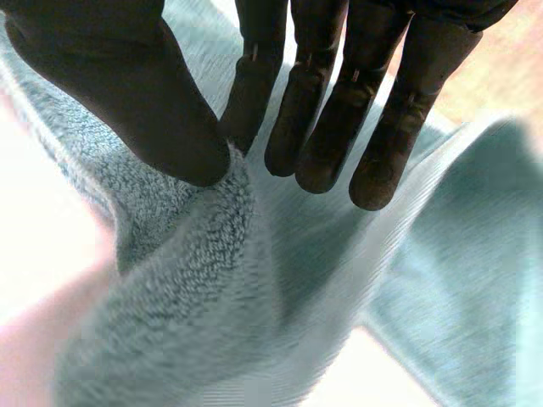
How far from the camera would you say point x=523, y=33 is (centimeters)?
51.0 cm from the camera.
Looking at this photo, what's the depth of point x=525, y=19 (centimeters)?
The camera is 50.3 cm from point x=525, y=19.
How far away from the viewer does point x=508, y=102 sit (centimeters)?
Roughly 54.6 cm.
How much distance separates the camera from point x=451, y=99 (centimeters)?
59.1 cm.
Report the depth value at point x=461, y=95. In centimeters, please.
It's 58.1 cm away.
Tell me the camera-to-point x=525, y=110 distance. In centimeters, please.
Close to 53.7 cm.
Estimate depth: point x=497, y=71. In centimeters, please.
Maybe 54.1 cm.
